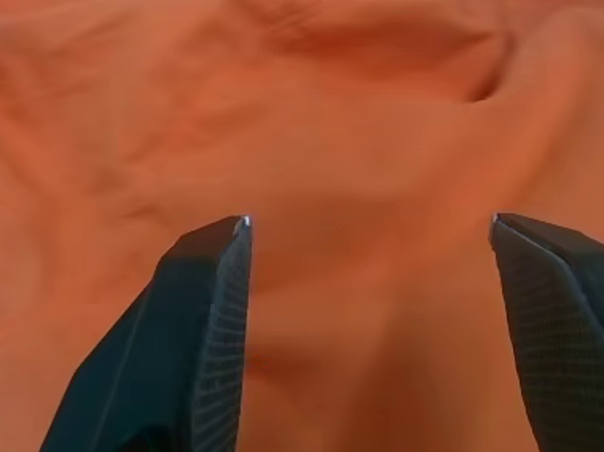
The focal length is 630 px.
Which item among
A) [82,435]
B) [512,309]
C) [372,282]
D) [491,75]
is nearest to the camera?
[82,435]

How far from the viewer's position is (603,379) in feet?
0.218

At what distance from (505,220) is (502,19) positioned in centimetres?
16.1

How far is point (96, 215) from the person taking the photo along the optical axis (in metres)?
0.181

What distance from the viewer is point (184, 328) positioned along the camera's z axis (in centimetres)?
7.0

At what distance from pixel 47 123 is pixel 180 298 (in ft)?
0.483

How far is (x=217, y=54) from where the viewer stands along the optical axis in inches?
7.80

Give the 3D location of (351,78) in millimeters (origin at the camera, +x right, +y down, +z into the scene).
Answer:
(16, -48, 204)

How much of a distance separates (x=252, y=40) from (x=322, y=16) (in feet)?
0.080

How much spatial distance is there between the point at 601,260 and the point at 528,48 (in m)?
0.150

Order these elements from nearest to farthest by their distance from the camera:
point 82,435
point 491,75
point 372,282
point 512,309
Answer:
point 82,435, point 512,309, point 372,282, point 491,75

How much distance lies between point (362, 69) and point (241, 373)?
0.140 m

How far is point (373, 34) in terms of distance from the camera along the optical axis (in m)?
0.207

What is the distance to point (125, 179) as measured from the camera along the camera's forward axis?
7.21 inches

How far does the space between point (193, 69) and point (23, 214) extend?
0.066 metres

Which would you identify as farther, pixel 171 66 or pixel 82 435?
pixel 171 66

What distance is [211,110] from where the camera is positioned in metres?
0.191

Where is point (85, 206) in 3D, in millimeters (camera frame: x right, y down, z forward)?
(-62, -6, 183)

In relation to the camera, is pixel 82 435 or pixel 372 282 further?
pixel 372 282

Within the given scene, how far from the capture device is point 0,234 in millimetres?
179

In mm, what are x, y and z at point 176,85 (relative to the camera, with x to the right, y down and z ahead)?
(-39, -44, 194)

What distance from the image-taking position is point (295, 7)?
200 mm
